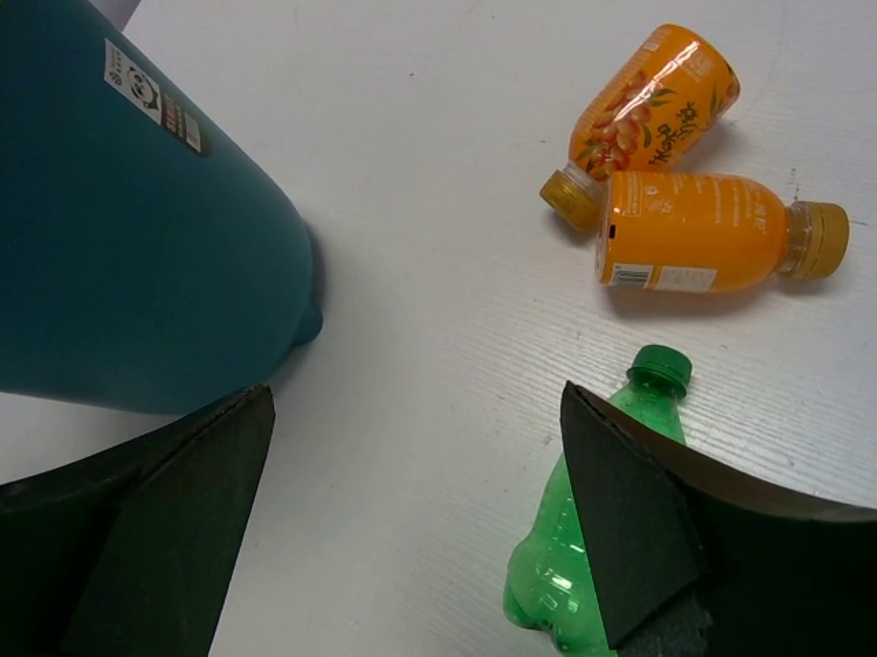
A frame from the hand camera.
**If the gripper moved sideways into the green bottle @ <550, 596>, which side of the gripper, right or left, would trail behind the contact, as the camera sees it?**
left

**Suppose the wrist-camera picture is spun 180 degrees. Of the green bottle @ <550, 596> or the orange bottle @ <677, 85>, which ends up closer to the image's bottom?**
the orange bottle

